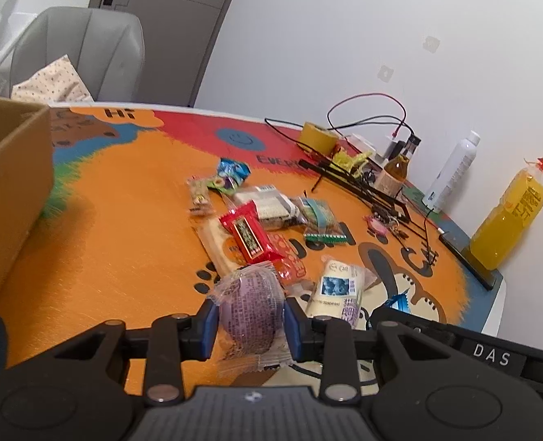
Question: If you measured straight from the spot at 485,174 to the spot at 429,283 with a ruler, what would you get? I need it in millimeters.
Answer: Approximately 519mm.

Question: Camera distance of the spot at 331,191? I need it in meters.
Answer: Approximately 0.519m.

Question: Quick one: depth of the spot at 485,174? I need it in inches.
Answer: Close to 27.4in.

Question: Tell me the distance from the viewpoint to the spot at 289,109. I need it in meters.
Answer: I'd estimate 1.304m.

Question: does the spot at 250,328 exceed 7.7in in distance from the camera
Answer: No.

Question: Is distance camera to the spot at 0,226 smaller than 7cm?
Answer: No.

